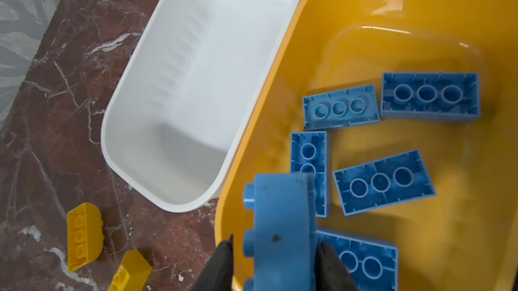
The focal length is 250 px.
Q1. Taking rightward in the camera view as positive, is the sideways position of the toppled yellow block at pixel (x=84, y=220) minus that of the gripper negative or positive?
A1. Negative

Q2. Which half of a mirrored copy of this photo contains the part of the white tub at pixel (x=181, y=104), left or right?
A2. Right

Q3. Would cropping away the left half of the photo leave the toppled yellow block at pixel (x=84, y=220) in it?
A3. No

